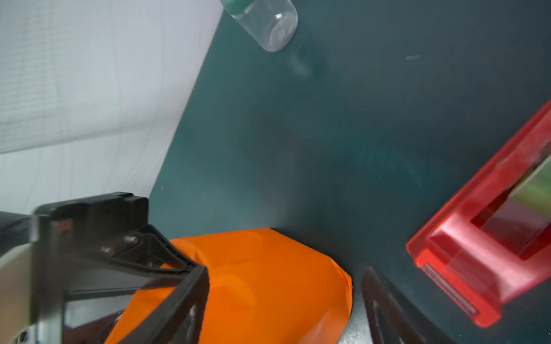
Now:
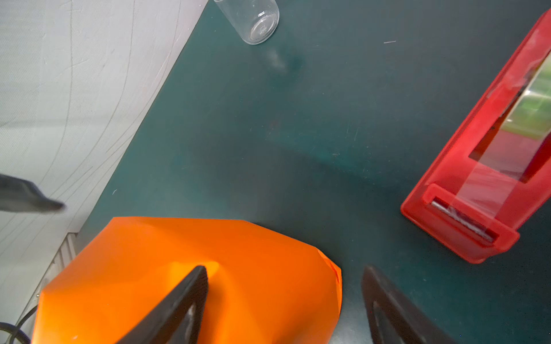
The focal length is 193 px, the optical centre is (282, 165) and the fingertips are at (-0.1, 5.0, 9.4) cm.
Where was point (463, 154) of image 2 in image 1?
[464, 219]
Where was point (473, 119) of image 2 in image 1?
[480, 184]
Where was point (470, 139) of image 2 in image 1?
[471, 207]
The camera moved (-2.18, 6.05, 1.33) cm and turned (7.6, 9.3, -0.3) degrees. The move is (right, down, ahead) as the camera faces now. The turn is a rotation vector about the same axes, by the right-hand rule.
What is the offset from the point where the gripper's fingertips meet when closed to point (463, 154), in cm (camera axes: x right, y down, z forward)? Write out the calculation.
In image 1: (464, 219)
Lens distortion: small
Without the rotation = (464, 219) rotated by (-7.6, -9.3, 0.3) degrees = (418, 240)
Parallax in y = 240 - 154 = 86 px
Pixels from centre = 240 - 165 = 75 px
Depth = (focal length × move down - pixels from centre × move ahead) / parallax = (193 × 6.05 - 75 × 1.33) / 86 = (1167.65 - 99.75) / 86 = 1067.9 / 86 = 12.4 cm
Right of the camera = (x - centre x) × depth / focal length = (463 - 282) × 12.4 / 193 = 11.6 cm
Down from the camera = (y - centre y) × depth / focal length = (154 - 165) × 12.4 / 193 = -0.7 cm
Offset = (right, down, depth) - fingertips = (11.6, -0.7, 12.4) - (-0.1, 5.0, 9.4) = (11.7, -5.7, 3.0) cm
Between the fingers? no
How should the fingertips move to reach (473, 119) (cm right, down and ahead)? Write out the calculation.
In image 1: (480, 184)
Lens distortion: small
Without the rotation = (480, 184) rotated by (-7.6, -9.3, 0.3) degrees = (427, 207)
Parallax in y = 207 - 119 = 88 px
Pixels from centre = 207 - 165 = 42 px
Depth = (focal length × move down - pixels from centre × move ahead) / parallax = (193 × 6.05 - 42 × 1.33) / 88 = (1167.65 - 55.86) / 88 = 1111.79 / 88 = 12.6 cm
Right of the camera ≈ 12.5 cm
Down from the camera ≈ -2.8 cm
Offset = (right, down, depth) - fingertips = (12.5, -2.8, 12.6) - (-0.1, 5.0, 9.4) = (12.6, -7.8, 3.2) cm
Between the fingers? no
